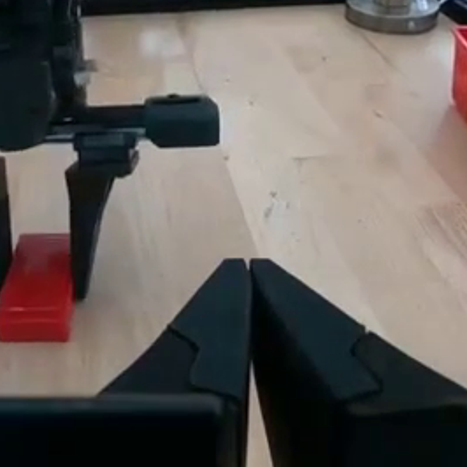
Grasp planning: width of the small red block? Report lengths in centimeters. Return JSON.
=> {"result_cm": 3.4}
